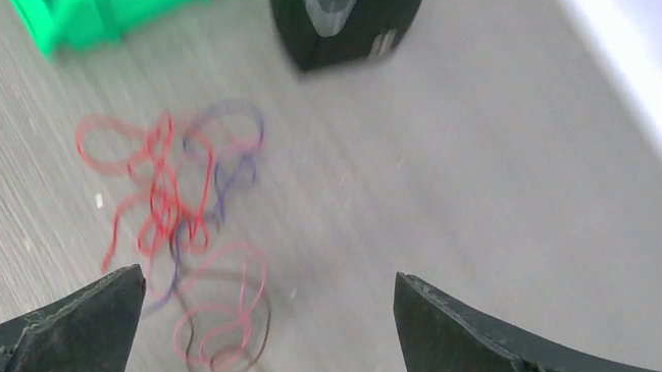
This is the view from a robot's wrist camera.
Could you estimate how far the green tray @ (75, 16) is from the fingertips of the gripper? Tell me briefly.
About 0.278 metres from the green tray @ (75, 16).
